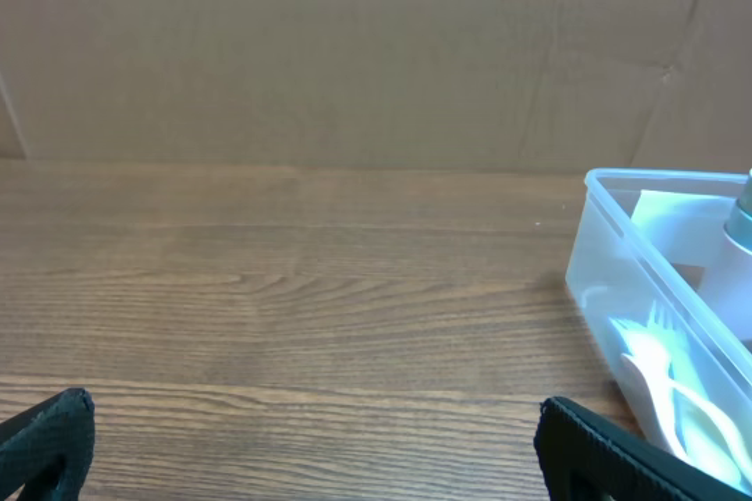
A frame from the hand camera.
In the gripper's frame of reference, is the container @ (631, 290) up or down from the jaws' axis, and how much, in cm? 7.1 cm down
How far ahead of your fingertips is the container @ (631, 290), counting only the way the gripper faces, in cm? ~16.9 cm
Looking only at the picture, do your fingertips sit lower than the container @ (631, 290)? yes
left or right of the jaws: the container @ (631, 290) right
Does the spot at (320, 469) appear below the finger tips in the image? yes
